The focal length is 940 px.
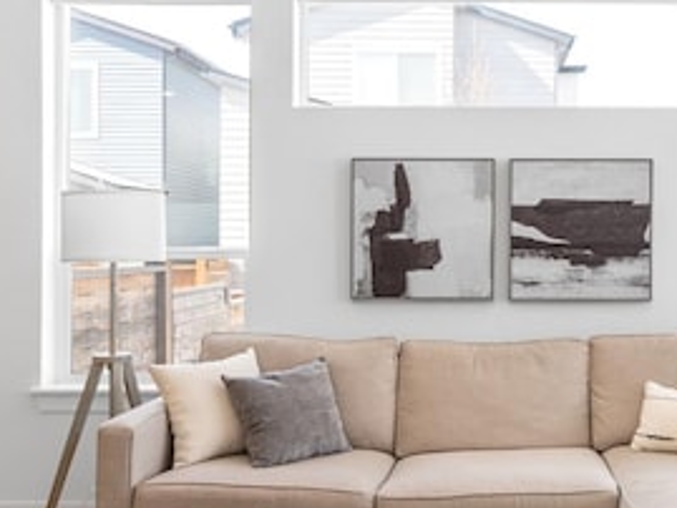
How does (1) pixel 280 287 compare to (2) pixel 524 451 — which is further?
(1) pixel 280 287

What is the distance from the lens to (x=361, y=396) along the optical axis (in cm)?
364

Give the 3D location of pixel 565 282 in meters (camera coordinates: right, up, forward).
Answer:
(0.95, -0.12, 3.87)

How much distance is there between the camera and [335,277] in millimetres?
4069

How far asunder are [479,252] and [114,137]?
169 cm

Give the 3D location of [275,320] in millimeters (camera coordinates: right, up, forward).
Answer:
(-249, -282, 4109)

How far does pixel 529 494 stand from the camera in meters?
2.91

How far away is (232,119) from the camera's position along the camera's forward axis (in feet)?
14.1

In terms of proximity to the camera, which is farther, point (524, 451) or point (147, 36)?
point (147, 36)

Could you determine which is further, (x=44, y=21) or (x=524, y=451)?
(x=44, y=21)

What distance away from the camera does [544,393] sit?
3.53m

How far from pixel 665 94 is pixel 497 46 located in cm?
77

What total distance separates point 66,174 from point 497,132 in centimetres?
191

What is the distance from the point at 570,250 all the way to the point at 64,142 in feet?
7.46

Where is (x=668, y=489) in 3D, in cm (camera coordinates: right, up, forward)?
(99, -71, 272)

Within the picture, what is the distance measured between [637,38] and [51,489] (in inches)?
123

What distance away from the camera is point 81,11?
4422 millimetres

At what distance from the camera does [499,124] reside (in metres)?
3.93

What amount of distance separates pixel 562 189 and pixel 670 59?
0.77 m

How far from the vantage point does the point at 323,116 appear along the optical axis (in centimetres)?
407

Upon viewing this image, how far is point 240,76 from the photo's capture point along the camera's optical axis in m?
4.28
